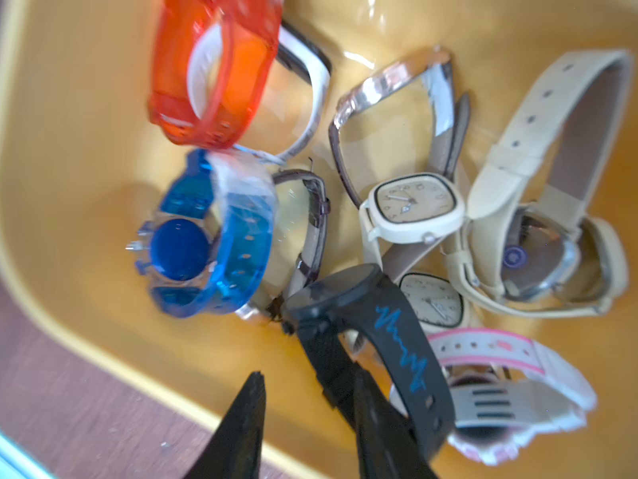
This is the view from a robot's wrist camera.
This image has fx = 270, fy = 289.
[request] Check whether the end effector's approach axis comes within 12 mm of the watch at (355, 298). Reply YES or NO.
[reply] NO
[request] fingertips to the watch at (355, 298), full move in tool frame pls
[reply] 14 mm right, 28 mm up and 13 mm forward
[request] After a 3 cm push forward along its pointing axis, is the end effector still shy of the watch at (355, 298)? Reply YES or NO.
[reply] NO
